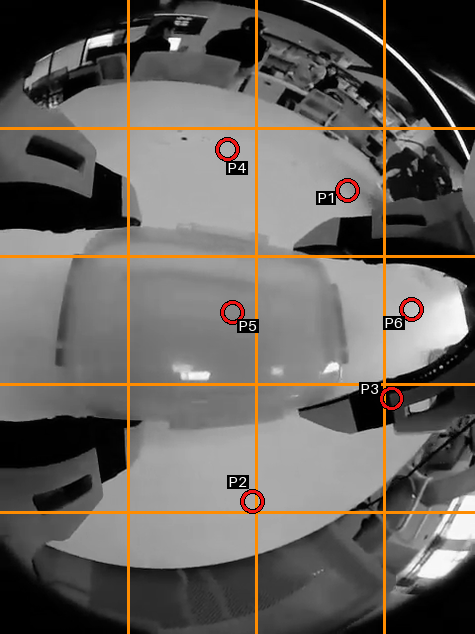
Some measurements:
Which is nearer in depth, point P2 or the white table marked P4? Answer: Point P2.
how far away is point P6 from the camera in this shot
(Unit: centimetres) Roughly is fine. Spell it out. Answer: Thirty-four centimetres.
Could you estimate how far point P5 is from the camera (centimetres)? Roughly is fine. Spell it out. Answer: Sixteen centimetres.
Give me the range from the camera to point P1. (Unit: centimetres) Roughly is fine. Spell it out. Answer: Thirty-seven centimetres.
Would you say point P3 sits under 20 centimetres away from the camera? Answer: Yes.
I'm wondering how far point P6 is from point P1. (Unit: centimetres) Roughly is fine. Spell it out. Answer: Thirty centimetres.
